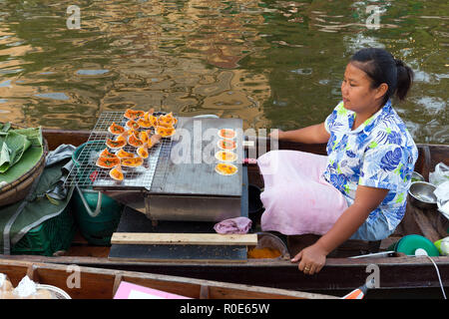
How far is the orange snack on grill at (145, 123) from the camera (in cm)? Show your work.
Edge pixels: (137, 122), (151, 124)
Real size: about 15.7 cm
Apparent size = sqrt((151 - 137)^2 + (124 - 122)^2) = 14 px
Focal length: about 370 px
Distance from the camera = focal length * real size / apparent size = 370 * 15.7 / 14 = 414.9 cm
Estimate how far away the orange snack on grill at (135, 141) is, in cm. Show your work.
Edge pixels: (128, 135), (139, 146)
Real size: about 15.2 cm
Apparent size = sqrt((139 - 128)^2 + (146 - 135)^2) = 16 px
Distance from the camera = focal length * real size / apparent size = 370 * 15.2 / 16 = 351.5 cm
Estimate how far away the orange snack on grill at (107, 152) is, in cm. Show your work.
Edge pixels: (99, 154), (115, 155)
Real size: about 14.7 cm
Apparent size = sqrt((115 - 99)^2 + (155 - 154)^2) = 16 px
Distance from the camera = focal length * real size / apparent size = 370 * 14.7 / 16 = 339.9 cm
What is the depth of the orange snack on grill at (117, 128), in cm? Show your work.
Edge pixels: (108, 128), (124, 128)
Real size: about 17.3 cm
Apparent size = 124 - 108 = 16 px
Distance from the camera = focal length * real size / apparent size = 370 * 17.3 / 16 = 400.1 cm
